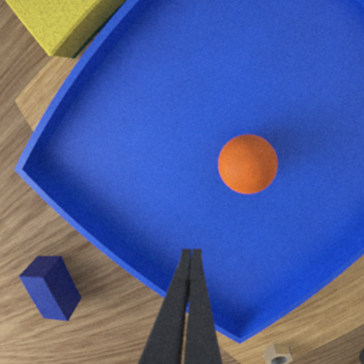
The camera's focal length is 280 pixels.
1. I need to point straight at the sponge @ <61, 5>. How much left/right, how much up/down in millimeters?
left by 97 / up by 153
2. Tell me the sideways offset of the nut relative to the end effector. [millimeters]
right by 85
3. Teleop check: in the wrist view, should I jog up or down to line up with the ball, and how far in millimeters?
up by 37
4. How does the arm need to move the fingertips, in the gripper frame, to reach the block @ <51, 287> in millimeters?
left by 153 / down by 95 / forward by 65
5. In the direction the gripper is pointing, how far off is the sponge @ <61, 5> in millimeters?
63
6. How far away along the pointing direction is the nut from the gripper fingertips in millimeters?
79
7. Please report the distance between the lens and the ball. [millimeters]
176
